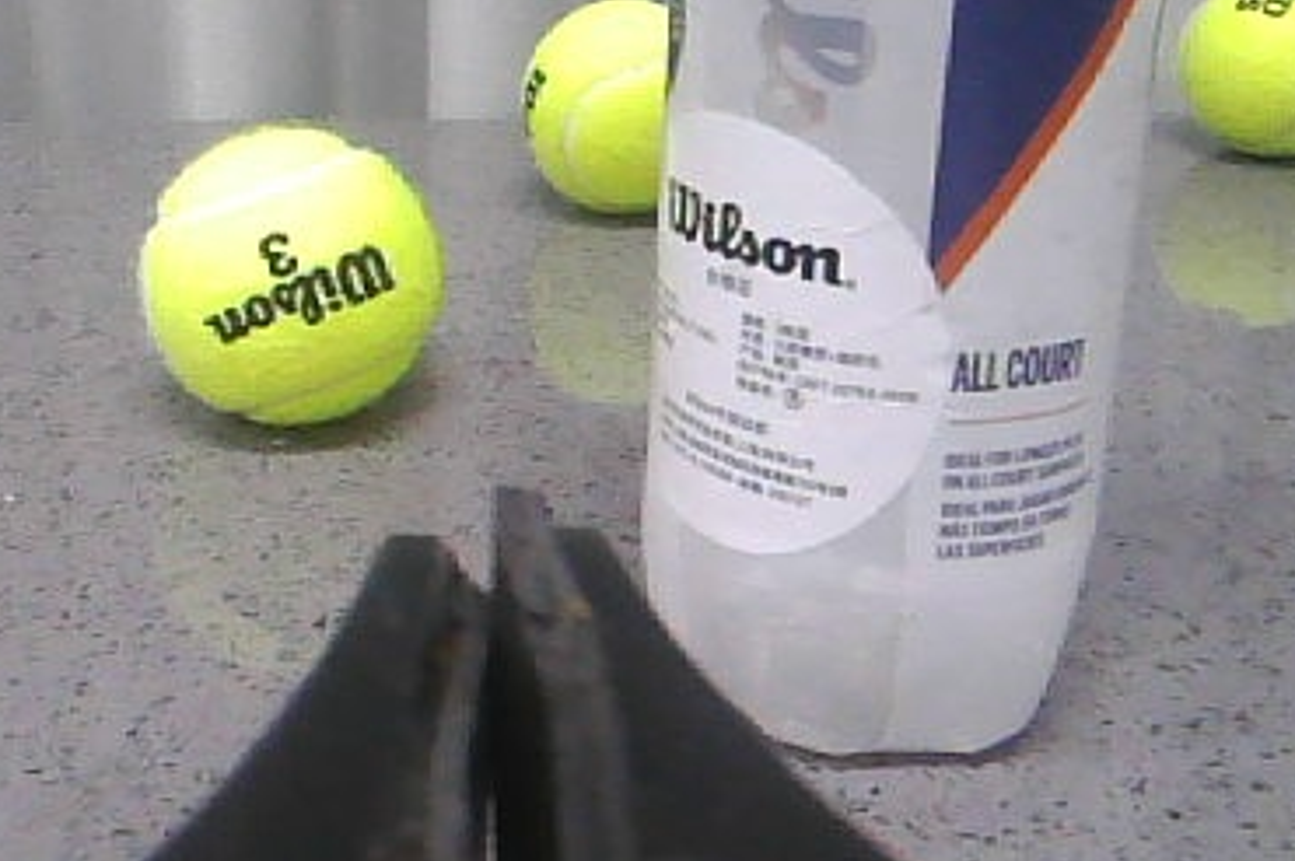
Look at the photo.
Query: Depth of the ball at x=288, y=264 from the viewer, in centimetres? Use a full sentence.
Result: The distance between the lens and the ball at x=288, y=264 is 36.4 cm.
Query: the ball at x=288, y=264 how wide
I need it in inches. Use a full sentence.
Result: The ball at x=288, y=264 is roughly 2.6 in across.
